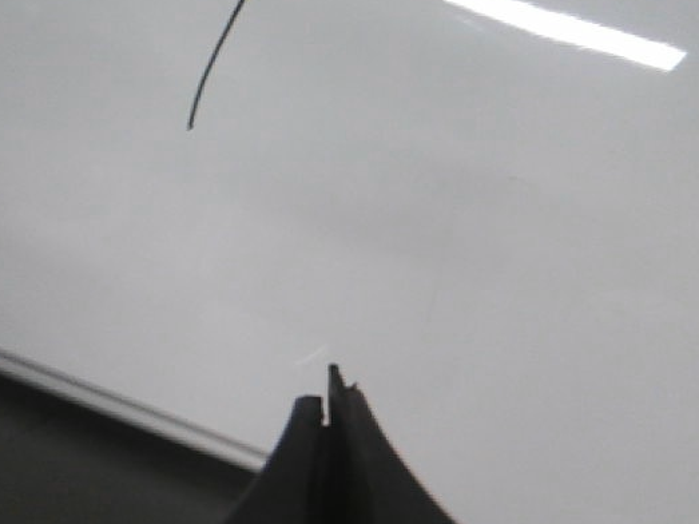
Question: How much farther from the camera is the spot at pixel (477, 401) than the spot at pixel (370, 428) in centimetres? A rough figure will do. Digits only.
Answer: 35

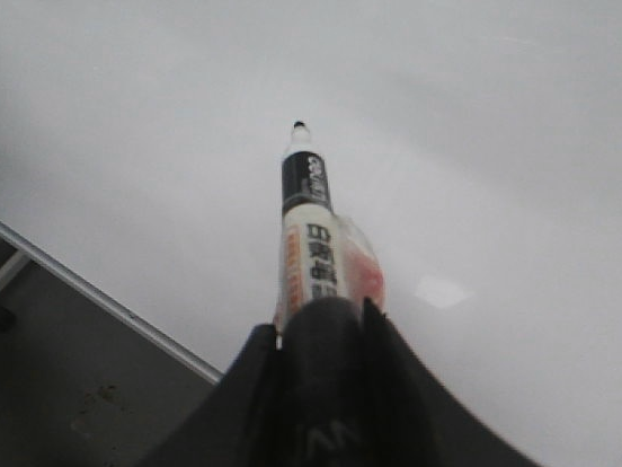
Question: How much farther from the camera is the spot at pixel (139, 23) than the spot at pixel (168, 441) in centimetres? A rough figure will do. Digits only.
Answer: 28

